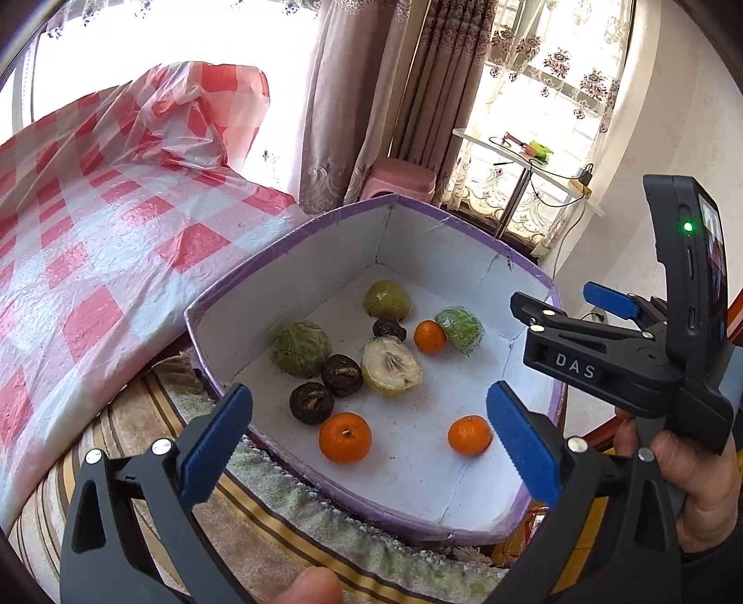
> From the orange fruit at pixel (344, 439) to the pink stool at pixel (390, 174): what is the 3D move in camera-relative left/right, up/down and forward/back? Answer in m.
Right by 0.10 meters, up by 0.62 meters and forward by 0.85 meters
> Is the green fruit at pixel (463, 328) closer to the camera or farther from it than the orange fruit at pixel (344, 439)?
Farther
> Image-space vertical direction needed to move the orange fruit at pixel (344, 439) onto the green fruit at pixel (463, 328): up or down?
Up
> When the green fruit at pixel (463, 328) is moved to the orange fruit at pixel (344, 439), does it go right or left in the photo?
Left
